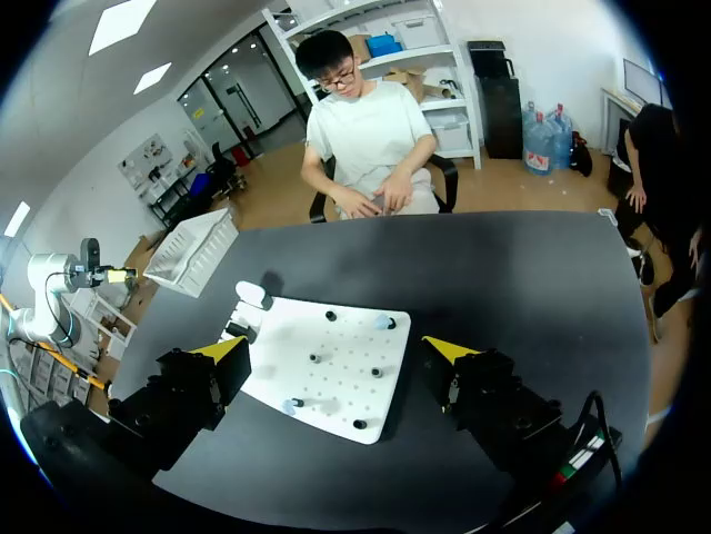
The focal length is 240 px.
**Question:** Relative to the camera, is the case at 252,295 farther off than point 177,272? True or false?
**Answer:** False.

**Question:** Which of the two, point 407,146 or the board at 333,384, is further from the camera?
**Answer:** Point 407,146.

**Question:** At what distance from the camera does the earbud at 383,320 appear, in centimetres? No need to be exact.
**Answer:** 27 cm.

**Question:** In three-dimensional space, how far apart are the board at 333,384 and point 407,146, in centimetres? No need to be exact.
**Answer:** 80 cm.

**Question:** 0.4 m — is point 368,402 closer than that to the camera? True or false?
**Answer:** True.

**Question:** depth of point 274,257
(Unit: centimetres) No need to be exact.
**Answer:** 46 cm.

